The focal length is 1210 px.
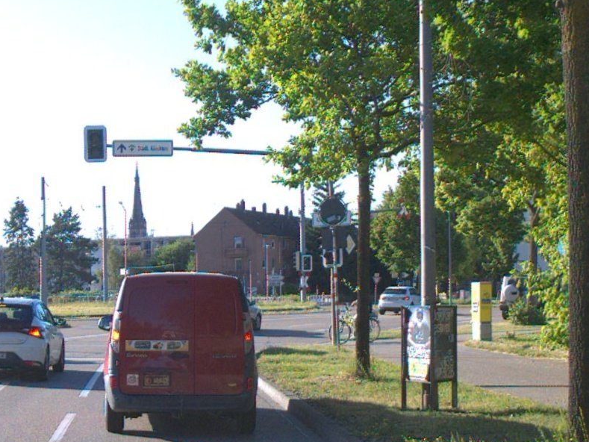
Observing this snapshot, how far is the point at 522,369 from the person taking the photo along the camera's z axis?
21.0 meters

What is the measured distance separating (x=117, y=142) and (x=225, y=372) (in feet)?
73.8

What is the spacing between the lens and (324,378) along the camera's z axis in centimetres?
1940

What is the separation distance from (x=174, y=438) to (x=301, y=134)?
9522 millimetres

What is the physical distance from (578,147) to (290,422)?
20.9ft

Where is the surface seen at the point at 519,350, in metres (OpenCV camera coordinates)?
(4.88, 2.71, 26.83)

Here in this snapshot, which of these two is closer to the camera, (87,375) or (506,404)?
(506,404)

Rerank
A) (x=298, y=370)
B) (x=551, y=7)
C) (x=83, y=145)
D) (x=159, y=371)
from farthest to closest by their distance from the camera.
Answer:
(x=83, y=145), (x=298, y=370), (x=159, y=371), (x=551, y=7)

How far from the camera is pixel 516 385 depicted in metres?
18.0

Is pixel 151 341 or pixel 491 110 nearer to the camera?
pixel 151 341

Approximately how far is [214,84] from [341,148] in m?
3.00

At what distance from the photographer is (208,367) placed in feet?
42.5

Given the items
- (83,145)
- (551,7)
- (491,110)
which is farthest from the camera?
(83,145)

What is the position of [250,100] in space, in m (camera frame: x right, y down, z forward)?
(-0.77, -1.96, 20.85)

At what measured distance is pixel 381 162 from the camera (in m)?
21.6

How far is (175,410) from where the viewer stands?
504 inches

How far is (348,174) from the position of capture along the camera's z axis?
20.1m

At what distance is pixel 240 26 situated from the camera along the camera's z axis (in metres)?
18.2

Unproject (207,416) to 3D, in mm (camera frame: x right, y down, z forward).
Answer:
(-998, 2153, 13874)

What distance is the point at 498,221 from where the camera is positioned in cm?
4401

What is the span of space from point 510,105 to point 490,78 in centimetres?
121

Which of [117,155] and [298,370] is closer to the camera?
[298,370]

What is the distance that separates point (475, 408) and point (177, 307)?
4.12 meters
